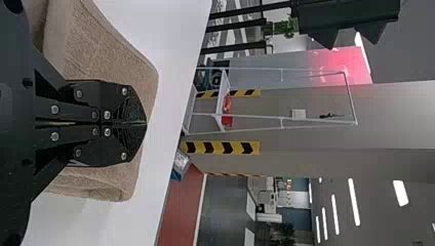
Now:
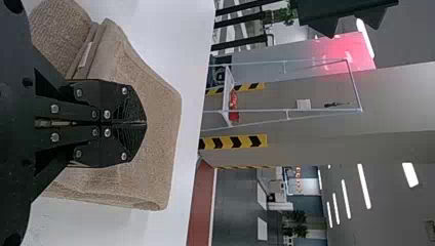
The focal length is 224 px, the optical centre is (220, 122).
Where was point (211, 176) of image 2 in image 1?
[200, 182]
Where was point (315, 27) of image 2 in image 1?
[315, 37]
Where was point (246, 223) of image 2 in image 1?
[233, 233]
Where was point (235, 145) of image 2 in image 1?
[226, 150]
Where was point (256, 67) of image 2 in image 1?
[254, 73]
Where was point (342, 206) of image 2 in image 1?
[331, 221]
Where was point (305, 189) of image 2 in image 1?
[295, 201]
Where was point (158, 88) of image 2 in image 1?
[126, 57]
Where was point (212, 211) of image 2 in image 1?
[199, 219]
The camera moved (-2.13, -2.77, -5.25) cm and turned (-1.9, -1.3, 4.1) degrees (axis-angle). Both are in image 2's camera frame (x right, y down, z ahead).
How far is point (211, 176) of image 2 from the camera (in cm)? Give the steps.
Same point in image 1: (200, 182)
Lens distortion: small
Without the rotation = (200, 182) rotated by (1.9, 1.3, -4.1) degrees = (209, 175)
Disparity in x = 209 − 211 = -2 px, too small to triangulate
Depth by eye ≈ 295.2 cm
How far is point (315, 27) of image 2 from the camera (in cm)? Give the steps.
Same point in image 1: (315, 37)
Lens distortion: small
Without the rotation = (315, 37) rotated by (1.9, 1.3, -4.1) degrees = (316, 21)
Disparity in y = 21 − 27 = -6 px, too small to triangulate
Depth by eye ≈ 188.3 cm
